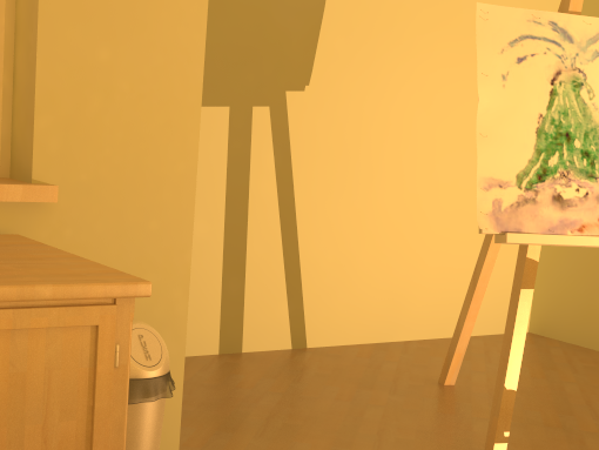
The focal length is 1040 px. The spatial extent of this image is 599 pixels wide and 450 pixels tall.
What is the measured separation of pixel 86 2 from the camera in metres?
2.53

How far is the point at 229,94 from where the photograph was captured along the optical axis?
14.5ft

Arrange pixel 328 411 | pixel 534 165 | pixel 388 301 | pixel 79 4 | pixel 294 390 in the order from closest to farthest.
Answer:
pixel 79 4 < pixel 534 165 < pixel 328 411 < pixel 294 390 < pixel 388 301

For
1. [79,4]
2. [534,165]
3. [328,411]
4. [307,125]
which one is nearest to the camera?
[79,4]

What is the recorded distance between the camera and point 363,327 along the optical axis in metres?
5.04

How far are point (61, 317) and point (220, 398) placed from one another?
206cm

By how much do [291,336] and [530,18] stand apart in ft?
6.41

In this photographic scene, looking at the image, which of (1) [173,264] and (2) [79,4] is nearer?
(2) [79,4]

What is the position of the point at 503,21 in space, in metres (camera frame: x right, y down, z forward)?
(0.64, -0.64, 3.38)

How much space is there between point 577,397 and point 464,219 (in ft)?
4.23

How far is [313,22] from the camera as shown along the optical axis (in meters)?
4.64

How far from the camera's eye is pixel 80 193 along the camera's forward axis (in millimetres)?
2573

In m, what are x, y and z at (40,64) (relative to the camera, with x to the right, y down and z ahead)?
(-0.61, -0.38, 2.47)

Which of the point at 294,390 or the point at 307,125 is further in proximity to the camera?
the point at 307,125

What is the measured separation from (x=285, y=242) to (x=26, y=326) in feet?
9.64

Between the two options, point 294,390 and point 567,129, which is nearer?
point 567,129

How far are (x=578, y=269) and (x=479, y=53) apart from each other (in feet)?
8.04

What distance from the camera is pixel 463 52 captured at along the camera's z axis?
5187 mm

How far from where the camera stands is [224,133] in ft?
14.6

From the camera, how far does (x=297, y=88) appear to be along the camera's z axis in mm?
4638

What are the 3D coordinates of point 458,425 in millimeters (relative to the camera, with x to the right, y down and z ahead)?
(574, 724, 3749)

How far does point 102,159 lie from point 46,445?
36.8 inches

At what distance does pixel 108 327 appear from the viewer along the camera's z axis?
1.89 m
